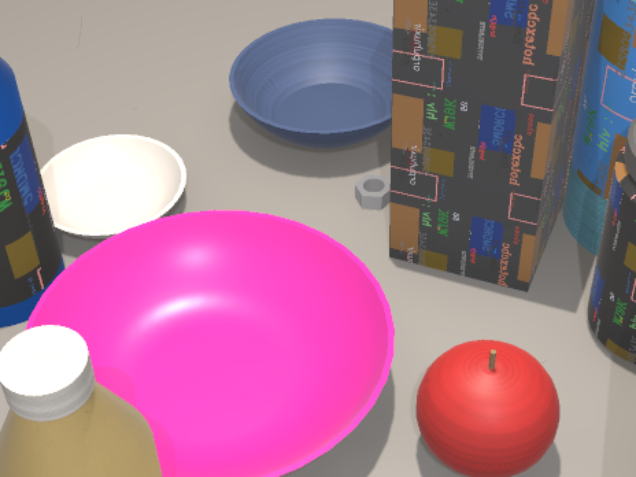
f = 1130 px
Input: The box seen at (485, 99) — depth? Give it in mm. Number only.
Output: 540
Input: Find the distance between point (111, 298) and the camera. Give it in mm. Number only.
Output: 594
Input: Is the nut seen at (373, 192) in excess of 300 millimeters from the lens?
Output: Yes
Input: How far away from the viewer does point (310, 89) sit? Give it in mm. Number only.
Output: 746
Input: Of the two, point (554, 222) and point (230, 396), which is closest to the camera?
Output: point (230, 396)
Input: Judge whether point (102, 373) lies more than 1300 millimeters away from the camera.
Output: No
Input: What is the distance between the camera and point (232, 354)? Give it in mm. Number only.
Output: 581
